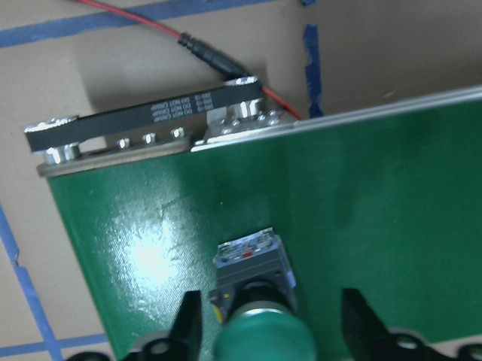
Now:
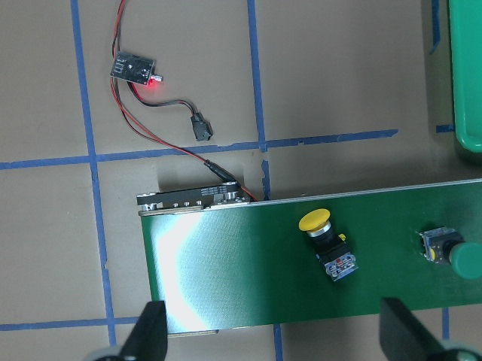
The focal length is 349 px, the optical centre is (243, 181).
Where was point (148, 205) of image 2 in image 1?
[59, 150]
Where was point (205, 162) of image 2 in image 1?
[180, 38]
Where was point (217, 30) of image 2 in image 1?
out of view
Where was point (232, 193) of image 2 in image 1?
[249, 104]
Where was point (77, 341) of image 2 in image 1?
out of view
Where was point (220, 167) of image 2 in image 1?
[214, 47]
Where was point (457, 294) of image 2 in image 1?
out of view
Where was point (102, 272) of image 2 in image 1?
[15, 273]
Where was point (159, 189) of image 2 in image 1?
[90, 109]
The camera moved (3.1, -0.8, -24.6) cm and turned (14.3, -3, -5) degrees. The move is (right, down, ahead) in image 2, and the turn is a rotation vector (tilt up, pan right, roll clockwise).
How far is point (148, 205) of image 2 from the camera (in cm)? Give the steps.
Match in image 1: (59, 150)
Lens distortion: small
With the camera's turn undone = (59, 150) rotated by (-14.3, 3, 5) degrees = (81, 222)
Shift in x = 81 − 148 = -67 px
Pixels from centre = 81 − 243 = -162 px
Depth = (focal length × move right − pixels from centre × move ahead) ÷ shift = (349 × 3.1 − (-162) × (-24.6)) ÷ (-67) = (1081.9 − 3985.2) ÷ (-67) = -2903.3 ÷ (-67) = 43.3 cm
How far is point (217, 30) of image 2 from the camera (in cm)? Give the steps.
Match in image 1: out of view, so can't triangulate
Depth by eye ≈ 47.2 cm
